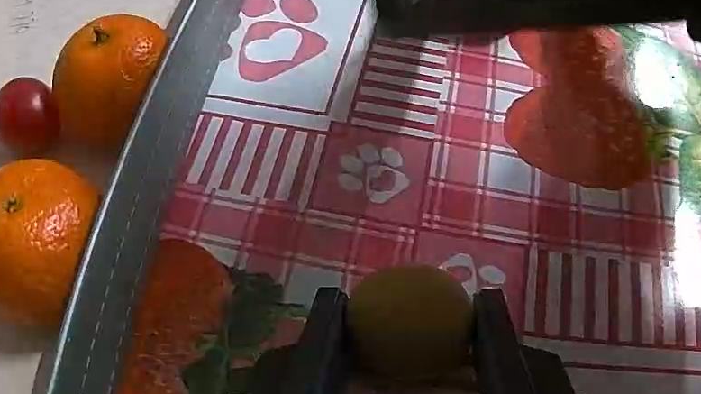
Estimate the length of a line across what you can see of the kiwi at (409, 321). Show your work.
Real span ≈ 2.4 cm
Endpoints: (409, 265), (409, 382)
Apparent span = 382 - 265 = 117 px
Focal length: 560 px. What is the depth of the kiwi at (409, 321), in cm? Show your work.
Distance from the camera = focal length · real span / apparent span = 560 · 2.4 / 117 = 11.5 cm
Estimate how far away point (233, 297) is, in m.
0.130
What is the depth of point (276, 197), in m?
0.146
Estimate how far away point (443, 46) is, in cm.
18.4
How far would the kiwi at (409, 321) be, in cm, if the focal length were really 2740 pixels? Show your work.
Distance from the camera = focal length · real span / apparent span = 2740 · 2.4 / 117 = 56.2 cm
